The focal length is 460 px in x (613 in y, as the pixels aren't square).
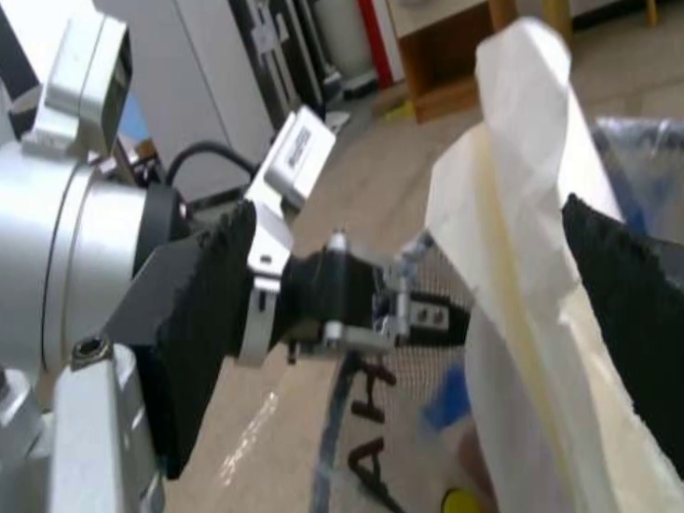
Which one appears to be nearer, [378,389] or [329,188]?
[378,389]

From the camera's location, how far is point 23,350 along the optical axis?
0.665ft

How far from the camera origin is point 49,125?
0.21 m

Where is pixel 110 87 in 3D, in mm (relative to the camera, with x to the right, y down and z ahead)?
(-111, -61, 224)

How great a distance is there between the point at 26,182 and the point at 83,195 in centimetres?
2.2

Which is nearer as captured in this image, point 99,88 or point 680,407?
point 680,407

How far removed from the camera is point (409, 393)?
0.756 ft

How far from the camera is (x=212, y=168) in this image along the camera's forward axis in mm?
2128

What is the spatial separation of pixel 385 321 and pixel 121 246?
0.12m

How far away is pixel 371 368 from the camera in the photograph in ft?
0.71

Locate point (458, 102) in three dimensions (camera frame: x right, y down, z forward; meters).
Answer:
(0.451, -0.441, 1.690)

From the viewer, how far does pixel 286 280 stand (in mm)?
185

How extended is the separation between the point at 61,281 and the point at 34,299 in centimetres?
1.1

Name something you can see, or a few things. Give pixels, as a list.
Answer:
- paper [521, 303]

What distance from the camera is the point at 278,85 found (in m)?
2.29

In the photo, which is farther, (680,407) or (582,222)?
(582,222)

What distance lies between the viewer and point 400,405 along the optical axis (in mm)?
228

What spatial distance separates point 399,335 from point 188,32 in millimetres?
1862
